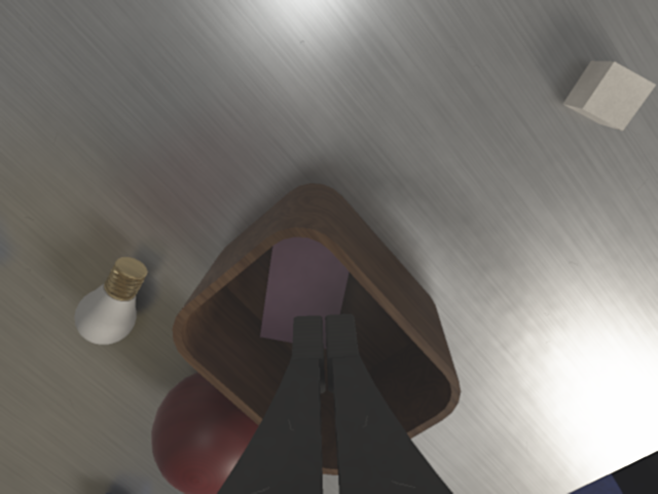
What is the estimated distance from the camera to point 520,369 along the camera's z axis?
271mm

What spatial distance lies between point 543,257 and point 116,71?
0.232 m

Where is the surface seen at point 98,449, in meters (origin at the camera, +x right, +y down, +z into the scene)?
(-0.156, 0.137, 0.315)

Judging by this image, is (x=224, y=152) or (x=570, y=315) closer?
(x=224, y=152)

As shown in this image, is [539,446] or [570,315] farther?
[539,446]

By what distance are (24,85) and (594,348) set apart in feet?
1.079

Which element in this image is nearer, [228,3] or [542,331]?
[228,3]

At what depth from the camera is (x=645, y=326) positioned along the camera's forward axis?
256mm

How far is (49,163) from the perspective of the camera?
0.787 ft

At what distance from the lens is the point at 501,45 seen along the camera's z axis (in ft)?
0.678

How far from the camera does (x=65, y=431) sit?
0.311 metres

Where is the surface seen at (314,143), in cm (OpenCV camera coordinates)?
(-0.7, -5.1, 22.8)

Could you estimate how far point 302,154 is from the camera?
23.0 centimetres

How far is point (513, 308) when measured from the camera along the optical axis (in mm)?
256

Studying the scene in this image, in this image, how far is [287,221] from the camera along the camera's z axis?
18.4cm

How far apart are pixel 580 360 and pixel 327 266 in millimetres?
160

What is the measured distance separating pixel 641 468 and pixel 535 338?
1.190 feet
